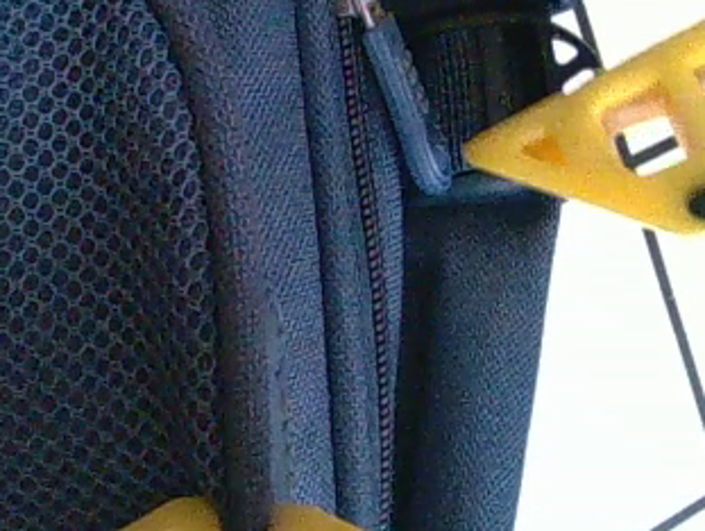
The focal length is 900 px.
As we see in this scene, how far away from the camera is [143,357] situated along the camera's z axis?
0.093 m

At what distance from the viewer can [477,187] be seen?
15.0cm

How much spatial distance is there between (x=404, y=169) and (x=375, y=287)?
0.93 inches

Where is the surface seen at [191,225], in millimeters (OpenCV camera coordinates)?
(-16, -4, 90)

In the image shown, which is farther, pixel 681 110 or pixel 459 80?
pixel 459 80

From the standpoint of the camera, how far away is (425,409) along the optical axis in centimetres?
15.4

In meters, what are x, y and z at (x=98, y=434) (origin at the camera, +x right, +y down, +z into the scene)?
(-0.027, 0.018, 0.094)

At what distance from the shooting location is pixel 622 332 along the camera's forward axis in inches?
10.10

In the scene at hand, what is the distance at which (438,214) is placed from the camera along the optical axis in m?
0.152

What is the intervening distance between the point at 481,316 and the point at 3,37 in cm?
9.1

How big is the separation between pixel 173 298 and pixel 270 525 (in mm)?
24

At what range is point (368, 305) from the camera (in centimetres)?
13.3

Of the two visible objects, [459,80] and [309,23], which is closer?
[309,23]

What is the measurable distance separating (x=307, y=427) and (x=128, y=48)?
59mm

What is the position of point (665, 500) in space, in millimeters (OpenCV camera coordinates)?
(86, 65, 268)

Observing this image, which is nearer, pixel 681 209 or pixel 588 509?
pixel 681 209

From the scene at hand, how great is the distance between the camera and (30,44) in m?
0.093

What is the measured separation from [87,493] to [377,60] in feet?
0.250

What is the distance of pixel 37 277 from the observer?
9.4cm

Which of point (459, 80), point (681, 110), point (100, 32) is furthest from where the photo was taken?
point (459, 80)

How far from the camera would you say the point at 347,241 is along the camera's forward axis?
128 mm

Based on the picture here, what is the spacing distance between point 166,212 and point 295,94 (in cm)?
4.0

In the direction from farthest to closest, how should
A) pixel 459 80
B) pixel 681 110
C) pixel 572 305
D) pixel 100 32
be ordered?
pixel 572 305 → pixel 459 80 → pixel 681 110 → pixel 100 32
